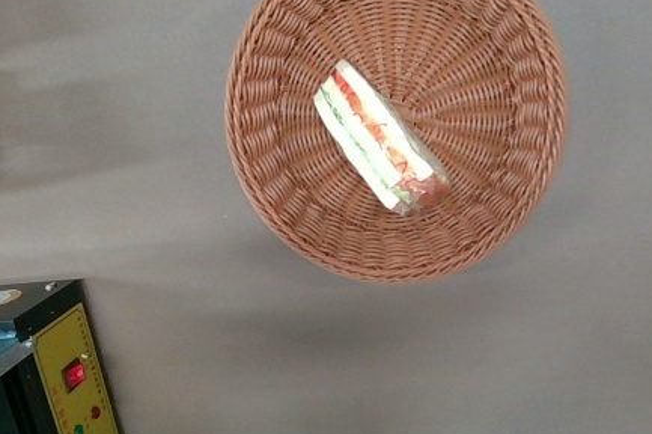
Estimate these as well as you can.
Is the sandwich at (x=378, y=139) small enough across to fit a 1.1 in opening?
No
